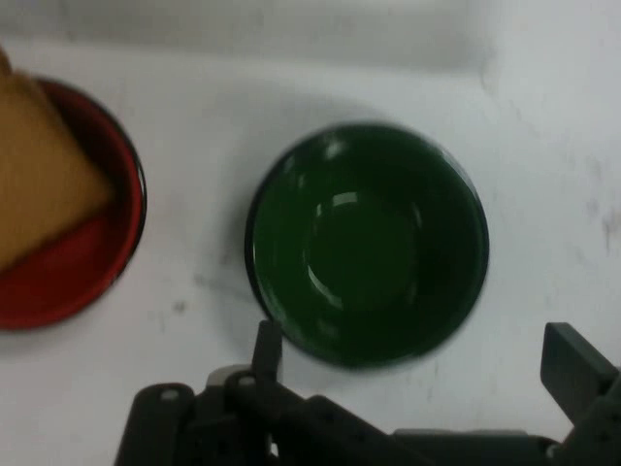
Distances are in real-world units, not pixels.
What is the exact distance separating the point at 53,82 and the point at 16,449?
0.842 feet

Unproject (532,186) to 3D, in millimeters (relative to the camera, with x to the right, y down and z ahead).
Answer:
(168, -35, 448)

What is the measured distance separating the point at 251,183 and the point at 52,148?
13.6 cm

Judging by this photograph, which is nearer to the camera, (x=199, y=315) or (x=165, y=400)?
(x=165, y=400)

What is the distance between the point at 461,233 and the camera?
0.404 m

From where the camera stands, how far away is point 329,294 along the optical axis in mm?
424

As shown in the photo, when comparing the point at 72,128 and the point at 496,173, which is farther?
the point at 496,173

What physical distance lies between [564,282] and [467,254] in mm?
99

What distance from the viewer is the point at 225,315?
430 mm

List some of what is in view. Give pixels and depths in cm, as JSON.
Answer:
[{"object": "red bowl", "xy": [69, 282], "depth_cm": 41.0}, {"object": "bread", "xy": [39, 174], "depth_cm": 38.7}, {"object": "green bowl", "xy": [369, 243], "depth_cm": 43.2}]

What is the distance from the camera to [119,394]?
423 mm

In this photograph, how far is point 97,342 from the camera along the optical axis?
424 mm

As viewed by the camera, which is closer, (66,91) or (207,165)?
(66,91)

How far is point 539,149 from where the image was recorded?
45.0 centimetres

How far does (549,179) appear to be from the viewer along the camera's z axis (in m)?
0.449

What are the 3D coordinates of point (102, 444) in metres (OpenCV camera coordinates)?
(-0.148, 0.150, 0.420)

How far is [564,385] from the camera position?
0.510 ft

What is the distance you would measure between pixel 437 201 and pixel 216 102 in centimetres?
17.8
